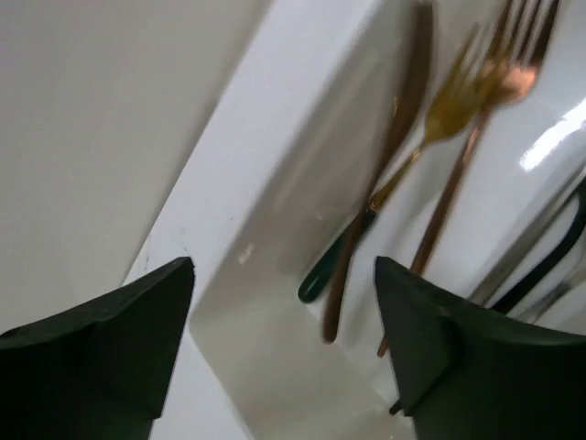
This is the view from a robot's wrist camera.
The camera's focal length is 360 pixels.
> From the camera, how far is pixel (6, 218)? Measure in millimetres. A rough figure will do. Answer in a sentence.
Its depth is about 303 mm.
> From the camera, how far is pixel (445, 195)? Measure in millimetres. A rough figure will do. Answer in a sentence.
Its depth is about 200 mm.
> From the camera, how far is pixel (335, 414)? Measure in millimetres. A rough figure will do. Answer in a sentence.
Its depth is about 208 mm.
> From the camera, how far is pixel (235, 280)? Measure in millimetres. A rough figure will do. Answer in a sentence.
Its depth is about 226 mm.
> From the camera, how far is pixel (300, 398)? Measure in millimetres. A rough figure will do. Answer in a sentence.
Its depth is about 204 mm.
